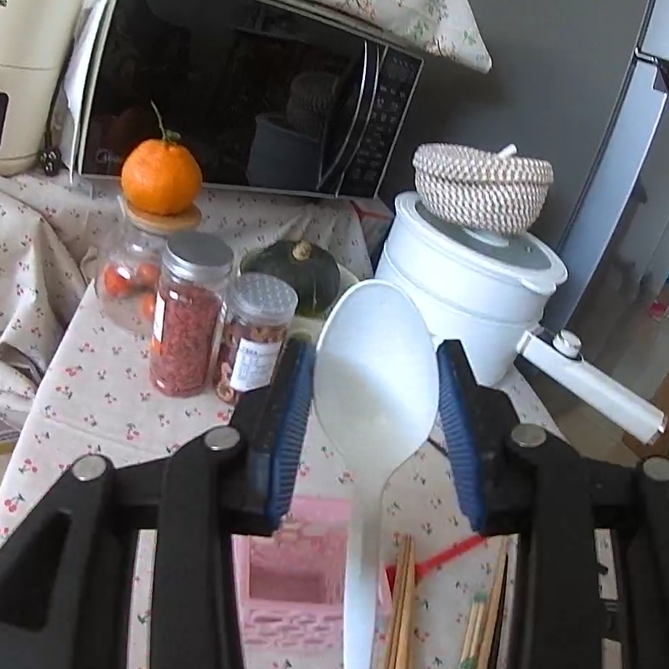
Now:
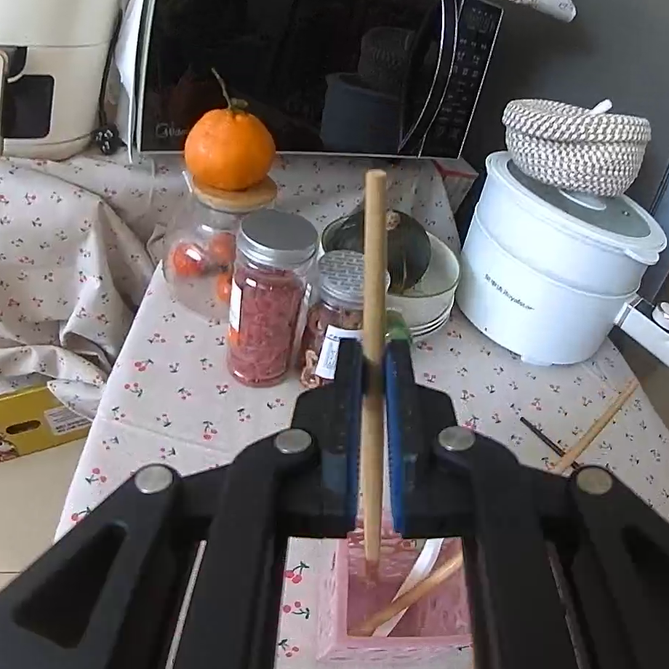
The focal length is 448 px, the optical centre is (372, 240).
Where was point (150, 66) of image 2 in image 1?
[96, 95]
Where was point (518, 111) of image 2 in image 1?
[426, 154]
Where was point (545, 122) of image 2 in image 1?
[449, 165]
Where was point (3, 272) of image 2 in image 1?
out of view
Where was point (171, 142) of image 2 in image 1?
[109, 167]
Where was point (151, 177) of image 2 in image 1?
[88, 200]
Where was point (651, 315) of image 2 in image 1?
[551, 342]
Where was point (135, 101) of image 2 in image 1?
[80, 127]
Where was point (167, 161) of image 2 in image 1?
[104, 186]
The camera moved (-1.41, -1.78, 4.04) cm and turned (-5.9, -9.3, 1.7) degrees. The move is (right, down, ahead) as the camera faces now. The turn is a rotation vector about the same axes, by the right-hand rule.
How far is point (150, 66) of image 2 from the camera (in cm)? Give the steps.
Match in image 1: (96, 95)
Lens distortion: too large to triangulate
Estimated depth ≈ 37.9 cm
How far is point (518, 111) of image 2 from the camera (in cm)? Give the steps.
Match in image 1: (426, 154)
Lens distortion: too large to triangulate
Estimated depth ≈ 44.8 cm
